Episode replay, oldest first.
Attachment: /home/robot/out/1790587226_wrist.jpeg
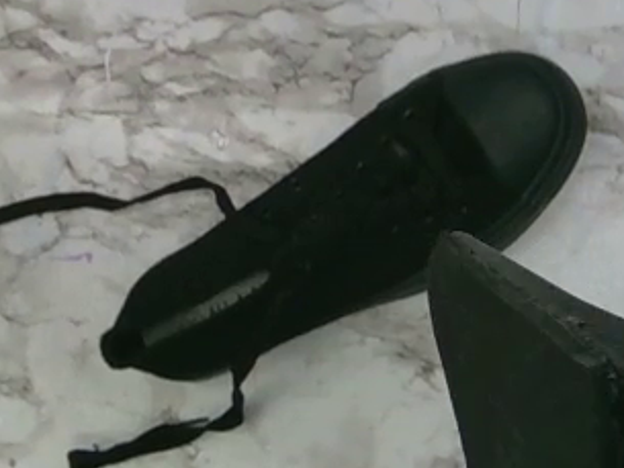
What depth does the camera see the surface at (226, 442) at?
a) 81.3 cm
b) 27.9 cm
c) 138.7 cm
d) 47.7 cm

d)

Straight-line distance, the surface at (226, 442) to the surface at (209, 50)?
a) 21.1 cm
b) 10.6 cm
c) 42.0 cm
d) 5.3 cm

a)

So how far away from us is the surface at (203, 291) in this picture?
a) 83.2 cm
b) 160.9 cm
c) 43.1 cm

c)

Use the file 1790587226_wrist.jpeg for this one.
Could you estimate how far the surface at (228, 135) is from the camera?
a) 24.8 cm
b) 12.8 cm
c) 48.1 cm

c)

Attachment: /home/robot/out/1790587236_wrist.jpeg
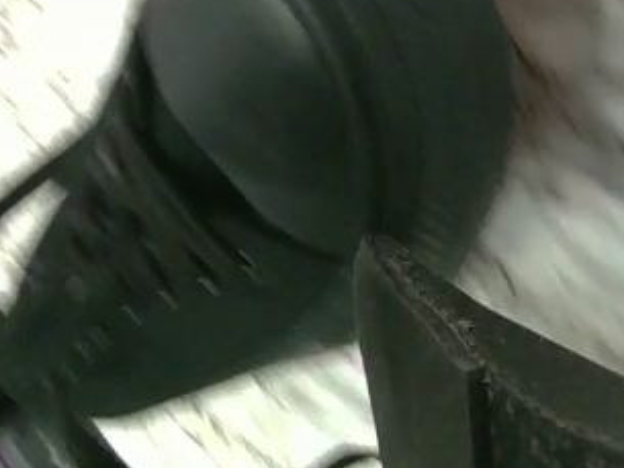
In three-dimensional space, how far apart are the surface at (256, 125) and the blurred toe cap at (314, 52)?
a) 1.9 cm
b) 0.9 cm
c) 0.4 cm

a)

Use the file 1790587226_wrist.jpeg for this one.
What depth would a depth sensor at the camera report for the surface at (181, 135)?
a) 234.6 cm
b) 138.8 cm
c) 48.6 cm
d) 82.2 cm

c)

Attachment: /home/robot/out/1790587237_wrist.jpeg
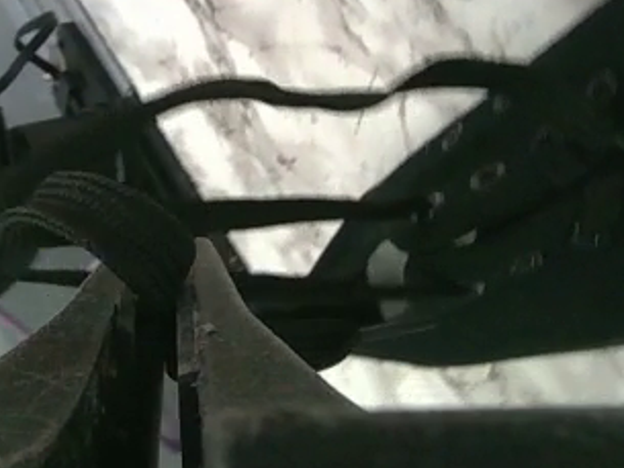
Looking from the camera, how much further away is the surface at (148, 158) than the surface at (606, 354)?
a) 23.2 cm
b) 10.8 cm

a)

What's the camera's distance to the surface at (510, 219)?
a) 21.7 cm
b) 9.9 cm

a)

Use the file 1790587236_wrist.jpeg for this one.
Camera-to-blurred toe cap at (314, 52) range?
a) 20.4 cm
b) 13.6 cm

b)

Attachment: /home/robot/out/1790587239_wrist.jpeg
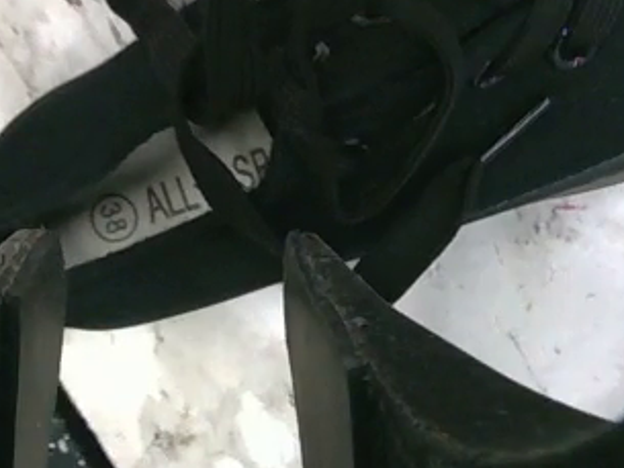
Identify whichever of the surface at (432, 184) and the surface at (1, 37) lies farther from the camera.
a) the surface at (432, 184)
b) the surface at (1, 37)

b)

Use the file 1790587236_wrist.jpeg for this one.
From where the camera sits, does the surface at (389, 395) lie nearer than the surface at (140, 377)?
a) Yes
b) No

a)

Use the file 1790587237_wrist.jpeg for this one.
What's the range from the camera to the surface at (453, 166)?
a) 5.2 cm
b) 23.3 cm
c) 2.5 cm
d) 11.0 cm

b)

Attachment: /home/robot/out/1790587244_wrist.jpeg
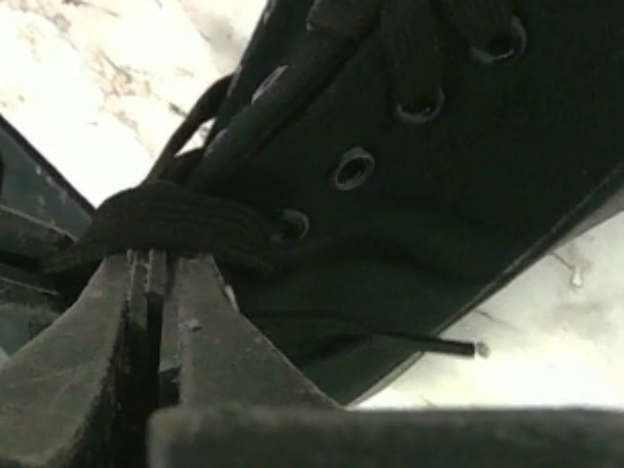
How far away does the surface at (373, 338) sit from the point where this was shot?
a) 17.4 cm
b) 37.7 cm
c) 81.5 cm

a)

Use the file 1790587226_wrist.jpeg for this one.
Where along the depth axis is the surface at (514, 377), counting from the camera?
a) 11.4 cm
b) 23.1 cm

a)

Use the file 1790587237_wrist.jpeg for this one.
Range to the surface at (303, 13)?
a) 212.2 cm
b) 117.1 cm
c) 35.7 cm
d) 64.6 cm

c)

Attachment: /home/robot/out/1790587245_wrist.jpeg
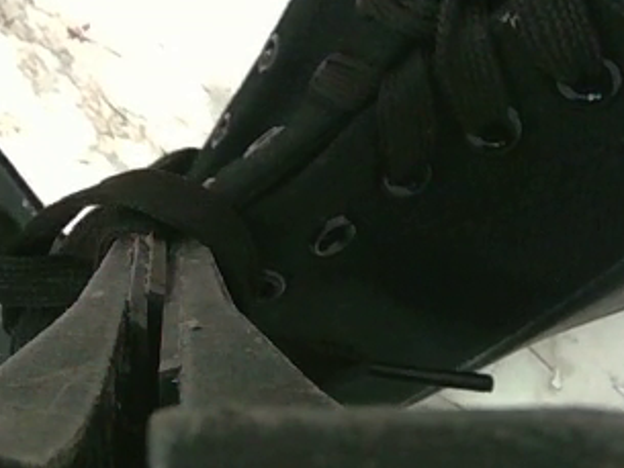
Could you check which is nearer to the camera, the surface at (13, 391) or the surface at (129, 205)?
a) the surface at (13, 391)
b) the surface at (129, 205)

a)

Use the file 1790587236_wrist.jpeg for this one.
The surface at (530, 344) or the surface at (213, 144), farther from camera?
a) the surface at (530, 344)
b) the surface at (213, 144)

b)

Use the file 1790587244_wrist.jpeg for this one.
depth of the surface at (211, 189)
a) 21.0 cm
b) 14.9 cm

b)

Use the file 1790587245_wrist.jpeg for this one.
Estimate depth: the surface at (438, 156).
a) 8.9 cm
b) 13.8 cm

b)

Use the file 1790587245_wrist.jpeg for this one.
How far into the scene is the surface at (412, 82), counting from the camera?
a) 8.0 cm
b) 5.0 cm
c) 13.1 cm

c)

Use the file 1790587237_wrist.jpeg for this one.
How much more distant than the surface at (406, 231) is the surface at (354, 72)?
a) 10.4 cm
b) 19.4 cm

a)

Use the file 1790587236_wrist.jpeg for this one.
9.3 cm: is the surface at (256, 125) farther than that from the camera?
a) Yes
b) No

a)

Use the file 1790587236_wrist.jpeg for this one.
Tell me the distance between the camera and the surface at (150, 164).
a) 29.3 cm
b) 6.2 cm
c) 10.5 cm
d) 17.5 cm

d)

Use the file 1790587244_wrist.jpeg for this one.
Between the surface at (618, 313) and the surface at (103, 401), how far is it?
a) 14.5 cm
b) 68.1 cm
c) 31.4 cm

a)

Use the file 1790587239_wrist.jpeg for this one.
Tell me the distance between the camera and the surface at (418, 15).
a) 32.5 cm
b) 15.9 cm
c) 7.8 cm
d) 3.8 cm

b)

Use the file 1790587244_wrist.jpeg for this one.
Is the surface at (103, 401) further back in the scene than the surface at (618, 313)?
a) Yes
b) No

b)

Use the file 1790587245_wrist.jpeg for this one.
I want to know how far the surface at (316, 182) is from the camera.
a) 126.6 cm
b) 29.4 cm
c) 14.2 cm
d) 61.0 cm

c)

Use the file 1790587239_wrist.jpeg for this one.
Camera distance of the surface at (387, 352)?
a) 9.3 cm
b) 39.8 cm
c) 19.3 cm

a)

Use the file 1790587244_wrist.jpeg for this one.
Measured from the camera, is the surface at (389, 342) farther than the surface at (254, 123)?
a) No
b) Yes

b)

